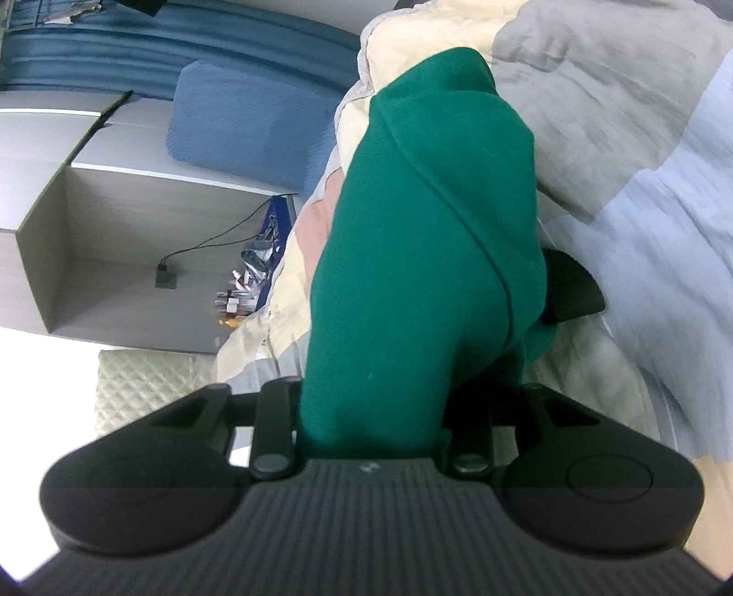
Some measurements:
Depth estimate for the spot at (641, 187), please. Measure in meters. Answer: Approximately 0.132 m.
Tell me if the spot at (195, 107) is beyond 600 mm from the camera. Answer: Yes.
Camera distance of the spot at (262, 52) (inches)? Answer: Approximately 51.5 in.
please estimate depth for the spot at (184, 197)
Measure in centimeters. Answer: Approximately 106.9 cm.
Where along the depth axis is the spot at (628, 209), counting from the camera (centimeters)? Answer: Approximately 13.9 cm.
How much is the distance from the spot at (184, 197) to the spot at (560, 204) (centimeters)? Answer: Approximately 121.5 cm.
